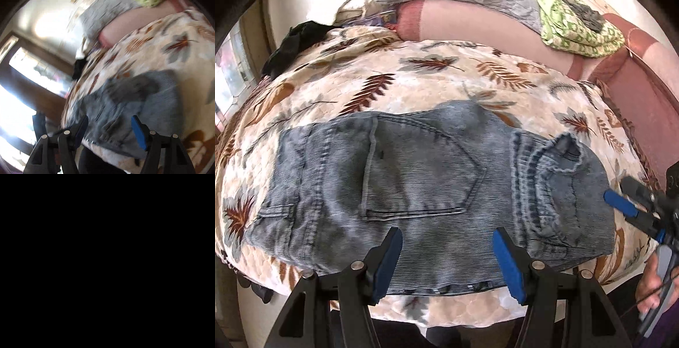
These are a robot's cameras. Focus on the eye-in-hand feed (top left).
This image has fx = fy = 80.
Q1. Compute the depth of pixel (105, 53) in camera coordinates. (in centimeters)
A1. About 63.5cm

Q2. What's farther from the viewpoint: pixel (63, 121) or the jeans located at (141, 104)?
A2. Pixel (63, 121)

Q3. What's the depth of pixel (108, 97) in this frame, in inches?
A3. About 10.2in

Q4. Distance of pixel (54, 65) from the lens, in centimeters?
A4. About 111.2cm

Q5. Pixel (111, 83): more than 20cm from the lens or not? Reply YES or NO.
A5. YES

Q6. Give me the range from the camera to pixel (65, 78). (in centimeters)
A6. About 123.5cm

